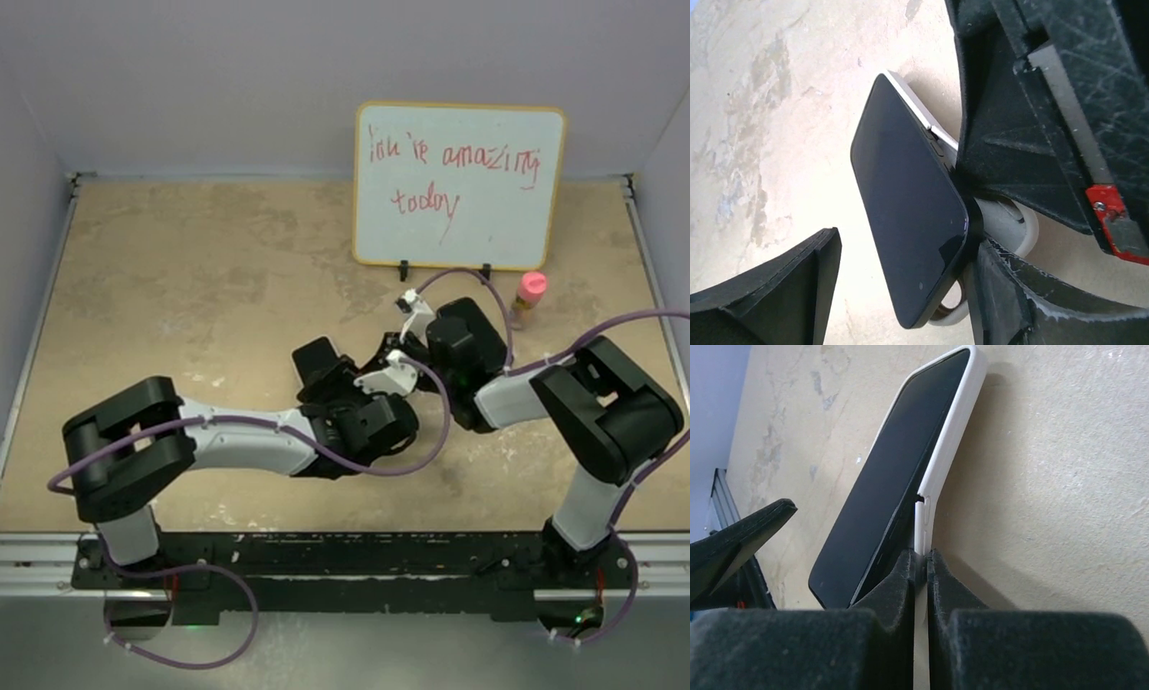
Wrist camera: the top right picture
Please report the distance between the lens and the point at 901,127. 18 cm.
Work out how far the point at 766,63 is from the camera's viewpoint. 36 cm.
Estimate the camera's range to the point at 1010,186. 12 cm.
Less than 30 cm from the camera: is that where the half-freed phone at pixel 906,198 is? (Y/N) Y.
